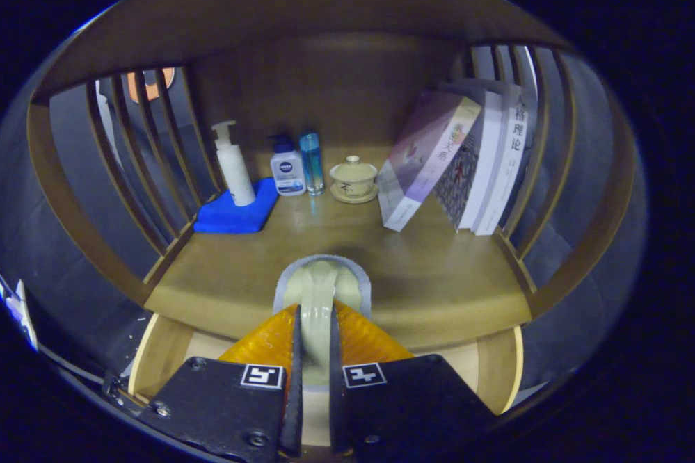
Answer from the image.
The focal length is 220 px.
Q: What's the as-the-crow-flies distance from the small white bottle @ [287, 171] to the blue tray @ [232, 218]?
A: about 14.1 cm
Q: The lidded cup @ [354, 178]: how wide?
A: about 7.2 cm
Q: Looking at this photo, what's the depth of the small white bottle @ [287, 171]?
A: about 40.6 cm
Q: The open drawer @ [165, 352] vs the pump bottle @ [232, 167], which is nearer the lens?
A: the open drawer
Q: Which is closest to the camera between the lidded cup @ [354, 178] and the wooden countertop @ [440, 275]?
A: the wooden countertop
